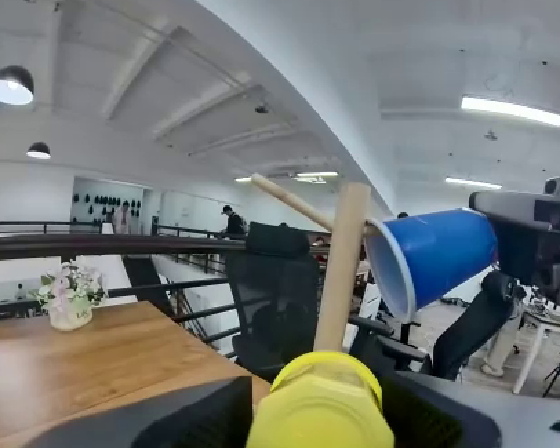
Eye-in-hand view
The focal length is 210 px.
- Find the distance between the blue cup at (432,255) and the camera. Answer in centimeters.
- 9.7 cm.
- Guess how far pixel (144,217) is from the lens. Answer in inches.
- 262.2 in.
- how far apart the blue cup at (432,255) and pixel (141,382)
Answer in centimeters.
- 50.1 cm.
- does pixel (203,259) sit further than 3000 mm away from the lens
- Yes.
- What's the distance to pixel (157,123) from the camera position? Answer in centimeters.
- 503.9 cm.
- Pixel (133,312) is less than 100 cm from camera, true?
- Yes.
